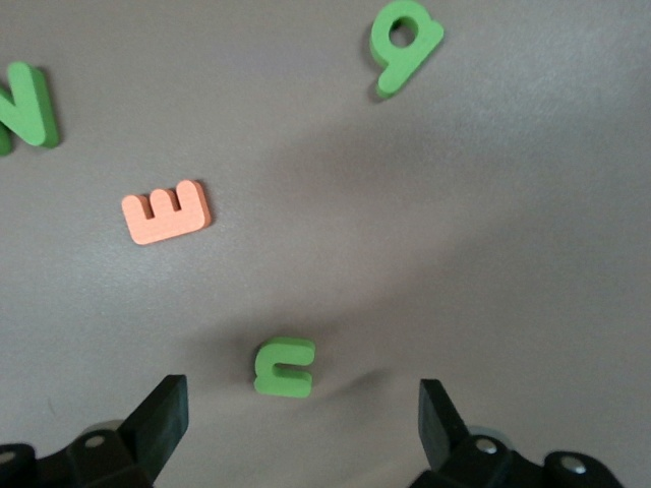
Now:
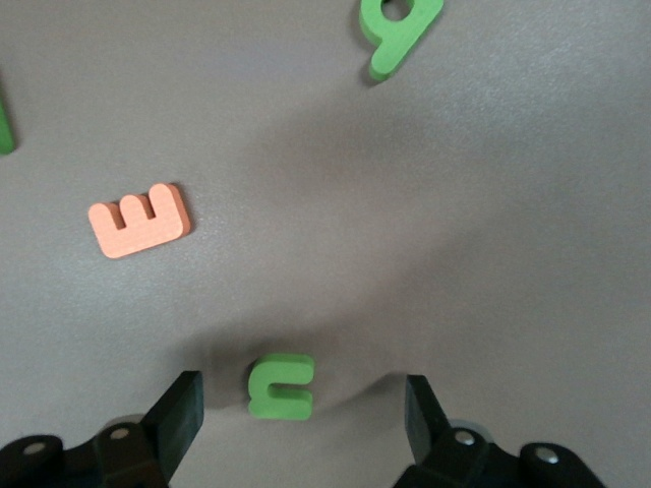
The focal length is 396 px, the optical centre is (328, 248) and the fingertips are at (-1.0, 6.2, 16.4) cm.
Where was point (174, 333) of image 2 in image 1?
[190, 315]
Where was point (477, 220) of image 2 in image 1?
[468, 226]
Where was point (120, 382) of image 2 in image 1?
[140, 357]
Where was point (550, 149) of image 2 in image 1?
[535, 166]
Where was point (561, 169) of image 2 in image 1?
[545, 183]
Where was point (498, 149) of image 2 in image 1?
[488, 164]
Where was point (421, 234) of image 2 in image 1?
[416, 236]
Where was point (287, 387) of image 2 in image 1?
[289, 367]
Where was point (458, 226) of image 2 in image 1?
[449, 230]
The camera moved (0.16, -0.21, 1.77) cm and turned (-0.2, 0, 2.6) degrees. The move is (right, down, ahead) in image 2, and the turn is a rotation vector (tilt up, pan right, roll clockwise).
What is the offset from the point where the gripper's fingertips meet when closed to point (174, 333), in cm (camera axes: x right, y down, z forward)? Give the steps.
In image 1: (190, 315)
Lens distortion: small
Without the rotation = (190, 315) rotated by (0.2, 0, -2.6) degrees = (193, 320)
Shift in x = 193 - 174 = 19 px
Pixels from centre = 193 - 328 = -135 px
Depth = (focal length * move right - pixels from centre * move ahead) / shift = (396 * 0.16 - (-135) * 1.77) / 19 = (63.36 - (-238.95)) / 19 = 302.31 / 19 = 15.9 cm
Right of the camera = (x - centre x) * depth / focal length = (174 - 328) * 15.9 / 396 = -6.2 cm
Down from the camera = (y - centre y) * depth / focal length = (333 - 248) * 15.9 / 396 = 3.4 cm
From the fingertips = (right, down, depth) - fingertips = (-6.2, 3.4, 15.9) - (-1.0, 6.2, 16.4) = (-5.2, -2.8, -0.5) cm
Between the fingers? no
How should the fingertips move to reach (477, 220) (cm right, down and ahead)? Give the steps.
In image 1: (468, 226)
Lens distortion: small, but the parallax is too slight for a reliable depth
Depth ≈ 14.8 cm
Right of the camera = (x - centre x) * depth / focal length = (477 - 328) * 14.8 / 396 = 5.6 cm
Down from the camera = (y - centre y) * depth / focal length = (220 - 248) * 14.8 / 396 = -1.0 cm
From the fingertips = (right, down, depth) - fingertips = (5.6, -1.0, 14.8) - (-1.0, 6.2, 16.4) = (6.6, -7.2, -1.6) cm
Between the fingers? no
